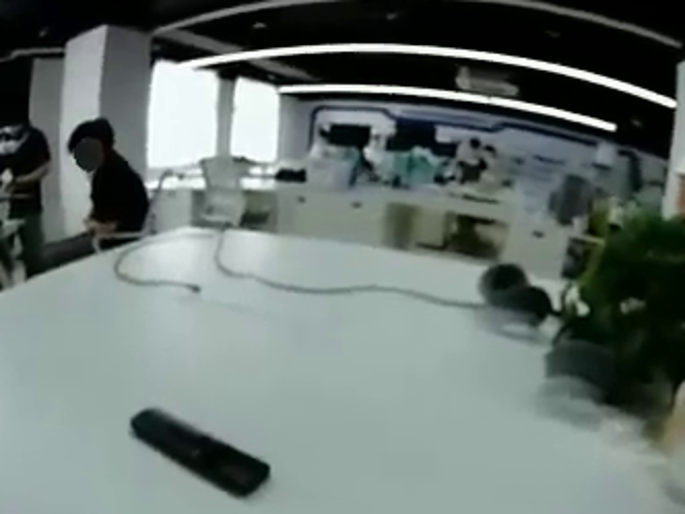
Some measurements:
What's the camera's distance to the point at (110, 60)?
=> 10.7 feet
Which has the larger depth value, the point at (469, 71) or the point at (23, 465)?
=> the point at (469, 71)
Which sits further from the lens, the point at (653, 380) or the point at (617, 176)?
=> the point at (617, 176)
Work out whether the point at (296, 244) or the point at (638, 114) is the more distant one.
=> the point at (638, 114)
